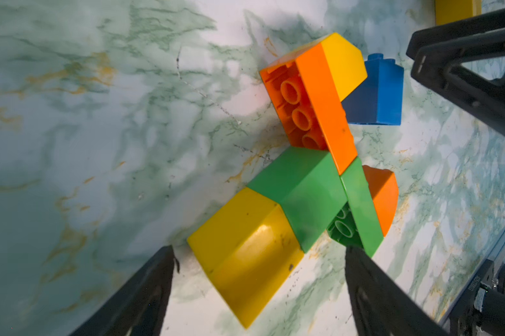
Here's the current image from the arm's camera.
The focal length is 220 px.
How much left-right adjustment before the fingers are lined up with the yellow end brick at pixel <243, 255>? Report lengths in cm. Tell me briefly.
Should be 0.5 centimetres to the left.
